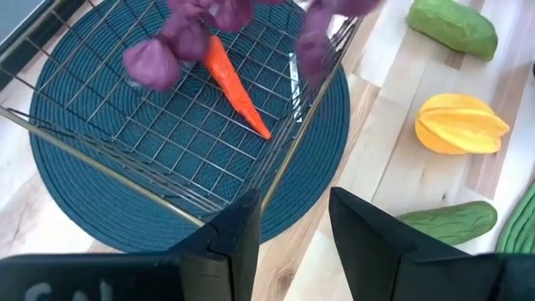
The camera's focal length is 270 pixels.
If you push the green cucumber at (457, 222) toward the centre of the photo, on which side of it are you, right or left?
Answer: right
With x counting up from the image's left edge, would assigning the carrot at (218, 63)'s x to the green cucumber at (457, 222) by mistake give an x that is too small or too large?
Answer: too small
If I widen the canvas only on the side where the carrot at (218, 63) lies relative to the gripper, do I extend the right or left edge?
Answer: left
